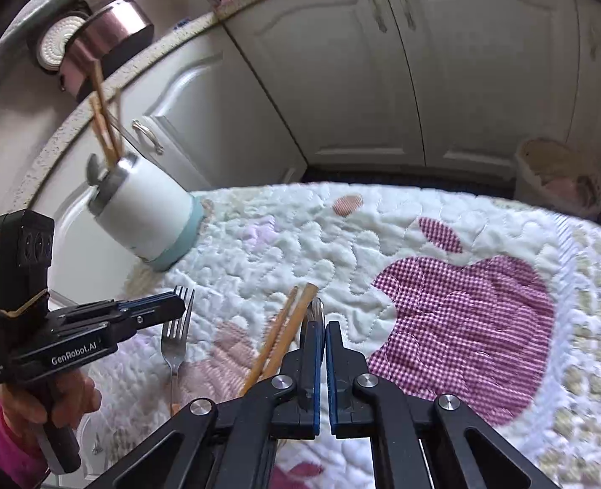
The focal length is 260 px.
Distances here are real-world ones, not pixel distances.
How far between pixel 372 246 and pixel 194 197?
10.32 inches

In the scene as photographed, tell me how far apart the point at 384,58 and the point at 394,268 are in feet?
2.008

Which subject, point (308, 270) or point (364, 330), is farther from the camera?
point (308, 270)

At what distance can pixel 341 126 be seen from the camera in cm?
78.2

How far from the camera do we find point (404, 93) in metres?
0.577

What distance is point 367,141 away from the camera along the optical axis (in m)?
0.797

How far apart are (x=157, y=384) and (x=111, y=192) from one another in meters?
0.194

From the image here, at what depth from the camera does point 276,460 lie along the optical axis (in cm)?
12.6

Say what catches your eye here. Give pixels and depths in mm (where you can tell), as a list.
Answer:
- woven basket (559, 175)
- metal fork (178, 331): 191 mm

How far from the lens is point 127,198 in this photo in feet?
0.719

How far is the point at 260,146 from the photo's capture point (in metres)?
0.790

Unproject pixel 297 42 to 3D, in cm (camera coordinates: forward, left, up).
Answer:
(55.2, 1.8, 55.0)

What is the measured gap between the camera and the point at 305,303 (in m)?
0.176

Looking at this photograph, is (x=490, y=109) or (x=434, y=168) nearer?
(x=490, y=109)

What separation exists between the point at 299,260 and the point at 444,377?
0.135 m

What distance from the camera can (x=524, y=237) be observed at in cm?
12.8

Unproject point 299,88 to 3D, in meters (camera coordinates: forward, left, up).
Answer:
(0.702, 0.009, 0.481)

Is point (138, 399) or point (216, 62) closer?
point (138, 399)
